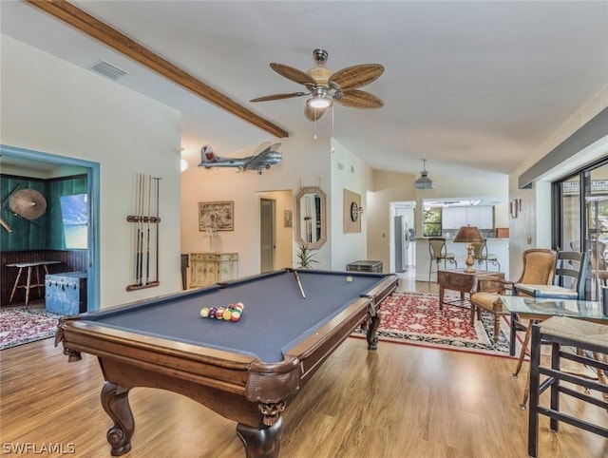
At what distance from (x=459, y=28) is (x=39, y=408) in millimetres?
3848

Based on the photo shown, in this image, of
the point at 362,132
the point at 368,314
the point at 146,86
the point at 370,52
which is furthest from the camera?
the point at 362,132

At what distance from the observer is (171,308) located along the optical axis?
208cm

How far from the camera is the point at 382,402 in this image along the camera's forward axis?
230cm

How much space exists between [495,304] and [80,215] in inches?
250

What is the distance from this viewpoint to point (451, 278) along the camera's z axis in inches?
179

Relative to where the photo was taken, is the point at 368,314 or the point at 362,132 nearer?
the point at 368,314

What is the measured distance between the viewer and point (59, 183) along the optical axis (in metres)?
5.79

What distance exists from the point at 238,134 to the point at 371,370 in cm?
458

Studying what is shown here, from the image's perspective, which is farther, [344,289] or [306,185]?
[306,185]

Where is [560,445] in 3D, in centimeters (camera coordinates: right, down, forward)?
(147, 124, 184)

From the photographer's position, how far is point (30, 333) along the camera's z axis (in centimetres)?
385

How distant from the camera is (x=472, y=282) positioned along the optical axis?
167 inches

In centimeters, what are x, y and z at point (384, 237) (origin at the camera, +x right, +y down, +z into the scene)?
(225, 23, 898)

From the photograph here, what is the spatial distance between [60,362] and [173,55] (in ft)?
10.6

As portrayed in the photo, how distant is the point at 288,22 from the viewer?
8.07 ft

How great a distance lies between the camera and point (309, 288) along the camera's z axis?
2830mm

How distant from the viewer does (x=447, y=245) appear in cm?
782

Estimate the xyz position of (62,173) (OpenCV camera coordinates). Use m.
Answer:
(-4.32, -0.99, 5.72)

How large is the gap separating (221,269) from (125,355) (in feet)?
16.9

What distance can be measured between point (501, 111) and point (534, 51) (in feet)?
3.82

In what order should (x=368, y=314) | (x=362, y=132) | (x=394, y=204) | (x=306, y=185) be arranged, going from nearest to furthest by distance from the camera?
(x=368, y=314) < (x=362, y=132) < (x=306, y=185) < (x=394, y=204)

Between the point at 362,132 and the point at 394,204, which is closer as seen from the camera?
the point at 362,132
